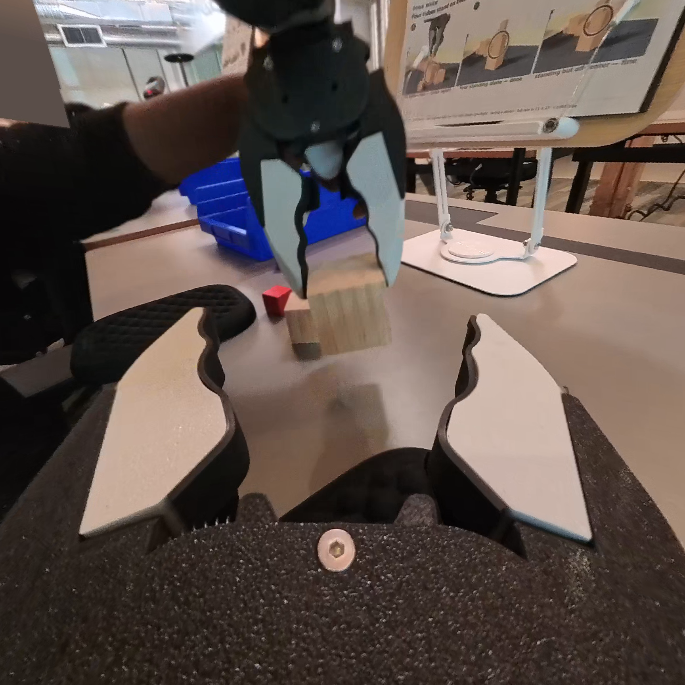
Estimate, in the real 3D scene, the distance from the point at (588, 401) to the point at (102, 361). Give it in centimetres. 39.9 cm
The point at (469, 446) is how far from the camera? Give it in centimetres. 7.1 cm
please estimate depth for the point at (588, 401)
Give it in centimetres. 22.9 cm
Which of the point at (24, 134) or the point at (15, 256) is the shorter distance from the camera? the point at (24, 134)
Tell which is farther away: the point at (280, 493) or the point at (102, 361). the point at (102, 361)
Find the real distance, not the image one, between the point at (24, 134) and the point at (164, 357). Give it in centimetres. 31.4 cm
